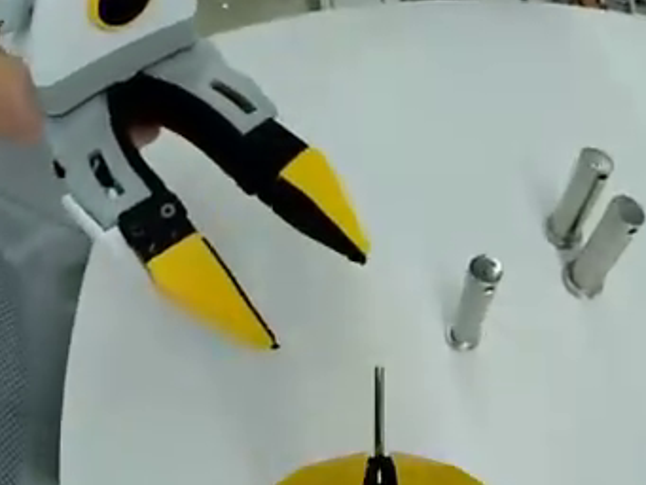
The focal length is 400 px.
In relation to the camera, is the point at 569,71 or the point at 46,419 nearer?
the point at 46,419

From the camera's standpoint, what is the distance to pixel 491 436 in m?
0.158

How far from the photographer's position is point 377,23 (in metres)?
0.436

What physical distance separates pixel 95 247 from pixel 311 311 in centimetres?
18.5

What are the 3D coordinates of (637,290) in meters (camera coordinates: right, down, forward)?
(0.187, 0.025, 0.186)

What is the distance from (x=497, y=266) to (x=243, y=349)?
0.135 metres

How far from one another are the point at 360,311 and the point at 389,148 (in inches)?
5.23

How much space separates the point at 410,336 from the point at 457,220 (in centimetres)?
8.3

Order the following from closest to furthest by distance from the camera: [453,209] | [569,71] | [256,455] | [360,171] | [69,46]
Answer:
[69,46]
[256,455]
[453,209]
[360,171]
[569,71]

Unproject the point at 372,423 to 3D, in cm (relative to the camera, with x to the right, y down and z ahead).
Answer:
(2.2, 8.4, 17.2)

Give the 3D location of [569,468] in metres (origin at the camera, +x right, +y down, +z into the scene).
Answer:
(0.114, 0.104, 0.139)

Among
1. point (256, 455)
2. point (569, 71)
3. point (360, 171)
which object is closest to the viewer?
point (256, 455)

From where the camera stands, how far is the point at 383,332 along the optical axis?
200 millimetres

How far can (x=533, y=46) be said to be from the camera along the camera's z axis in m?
0.374

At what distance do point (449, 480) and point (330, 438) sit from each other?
100 millimetres

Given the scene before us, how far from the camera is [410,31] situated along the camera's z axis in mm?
413

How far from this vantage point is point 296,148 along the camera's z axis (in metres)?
0.156

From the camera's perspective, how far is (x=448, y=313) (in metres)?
0.200

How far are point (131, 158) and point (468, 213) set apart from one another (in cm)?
19.2

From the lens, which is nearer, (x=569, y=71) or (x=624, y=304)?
(x=624, y=304)

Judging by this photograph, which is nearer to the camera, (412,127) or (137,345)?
(137,345)

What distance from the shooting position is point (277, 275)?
0.232m

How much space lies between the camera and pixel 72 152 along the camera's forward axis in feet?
0.436
